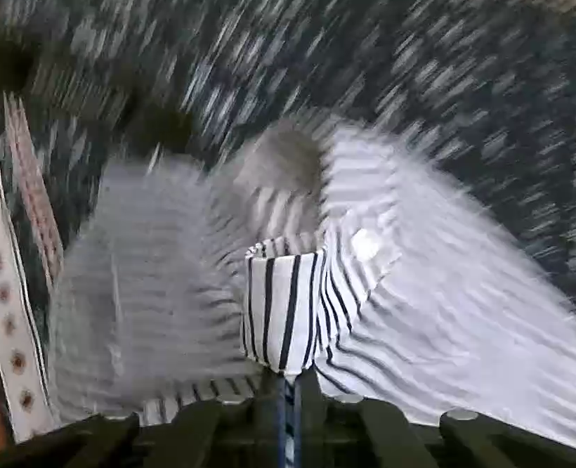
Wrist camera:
What's the depth to the spot at column 17, row 119? Roughly is fine. -> 28 centimeters.
How far away from the viewer does the spot at column 574, row 197 sit? Roughly is fine. -> 23 centimeters.
Which is closest to the camera between the spot at column 558, row 332 and the spot at column 153, row 23? -> The spot at column 558, row 332.
Okay, the spot at column 367, row 447 versus the spot at column 311, row 405: which one's closer to the camera? -> The spot at column 367, row 447.
What's the z-distance of the spot at column 468, row 466 from the camera? Roughly is fine. -> 7 centimeters.
